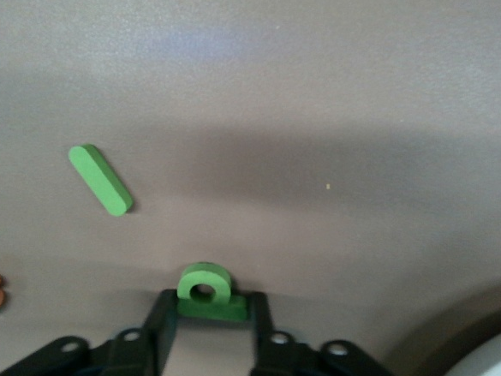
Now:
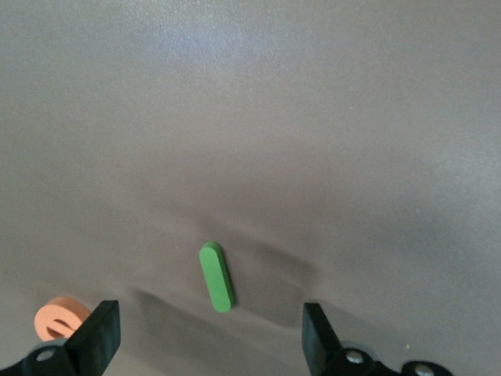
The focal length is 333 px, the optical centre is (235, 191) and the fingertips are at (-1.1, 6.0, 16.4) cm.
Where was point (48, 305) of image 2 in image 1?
out of view
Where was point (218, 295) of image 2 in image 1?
[108, 196]
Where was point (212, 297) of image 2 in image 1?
[102, 200]
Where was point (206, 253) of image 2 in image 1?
[77, 154]
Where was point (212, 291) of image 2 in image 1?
[99, 194]
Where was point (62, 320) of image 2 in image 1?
out of view
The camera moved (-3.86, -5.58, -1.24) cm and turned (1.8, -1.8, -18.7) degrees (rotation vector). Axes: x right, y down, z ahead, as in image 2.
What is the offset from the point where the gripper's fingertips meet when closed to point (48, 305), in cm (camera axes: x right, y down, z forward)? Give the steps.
In image 1: out of view, so can't triangulate
Depth ≈ 16.3 cm
Right of the camera ≈ -9.3 cm
Down from the camera ≈ 5.7 cm
From the fingertips = (right, down, depth) − fingertips = (-9.3, 5.7, 16.3) − (-1.1, 6.0, 16.4) = (-8.2, -0.3, -0.1) cm
If I closed now, would that point be between the fingertips? no
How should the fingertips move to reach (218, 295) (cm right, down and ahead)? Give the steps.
In image 1: (108, 196)
Lens distortion: small
Corrected for the turn = (108, 196) rotated by (-1.8, 1.8, 18.7) degrees = (123, 167)
Shift in y = 167 − 295 = -128 px
Pixels from centre = 167 − 191 = -24 px
Depth = (focal length × move down − pixels from centre × move ahead) / shift = (333 × (-5.58) − (-24) × (-1.24)) / (-128) = (-1858.14 − 29.76) / (-128) = -1887.9 / (-128) = 14.7 cm
Right of the camera = (x − centre x) × depth / focal length = (218 − 235) × 14.7 / 333 = -0.8 cm
Down from the camera = (y − centre y) × depth / focal length = (295 − 191) × 14.7 / 333 = 4.6 cm
From the fingertips = (right, down, depth) − fingertips = (-0.8, 4.6, 14.7) − (-1.1, 6.0, 16.4) = (0.3, -1.4, -1.7) cm
If I closed now, would that point be between the fingertips? maybe
